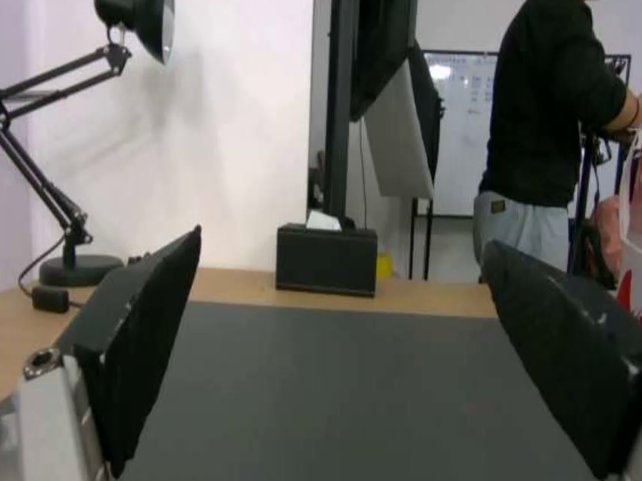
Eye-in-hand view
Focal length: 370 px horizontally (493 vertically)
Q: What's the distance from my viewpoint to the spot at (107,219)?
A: 874 millimeters
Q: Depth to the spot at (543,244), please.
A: 1328 millimeters
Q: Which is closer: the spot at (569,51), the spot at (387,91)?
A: The spot at (569,51)
